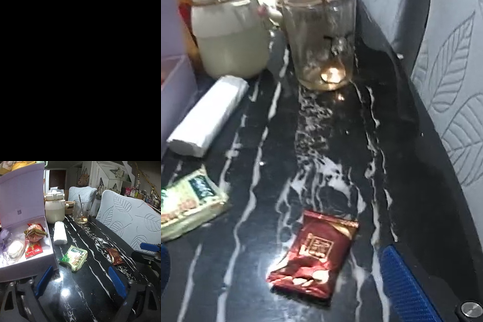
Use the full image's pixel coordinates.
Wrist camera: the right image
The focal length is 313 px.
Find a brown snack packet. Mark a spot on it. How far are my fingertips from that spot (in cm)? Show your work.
Where the fingertips would meet: at (279, 243), depth ≈ 12.9 cm
Brown snack packet: at (315, 256), depth ≈ 19.6 cm
Forward = object depth − fingertip depth = 19.6 − 12.9 = 6.7 cm
Right of the fingertips ≈ 2.5 cm
Down from the fingertips ≈ 2.8 cm
Distance = √(forward² + right² + down²) = √(6.7² + 2.5² + 2.8²) = 7.7 cm
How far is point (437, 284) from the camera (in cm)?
8.6
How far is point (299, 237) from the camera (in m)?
0.210
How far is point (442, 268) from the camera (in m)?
0.183
